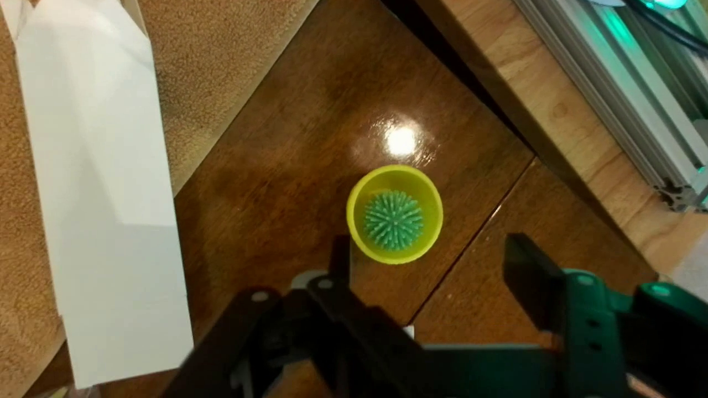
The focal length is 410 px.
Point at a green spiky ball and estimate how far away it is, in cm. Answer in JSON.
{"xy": [394, 219], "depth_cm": 25.4}
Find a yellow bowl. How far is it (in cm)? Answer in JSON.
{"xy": [396, 177], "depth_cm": 25.2}
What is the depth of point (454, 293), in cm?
29.0
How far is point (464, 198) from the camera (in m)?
0.290
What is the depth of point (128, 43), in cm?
19.2
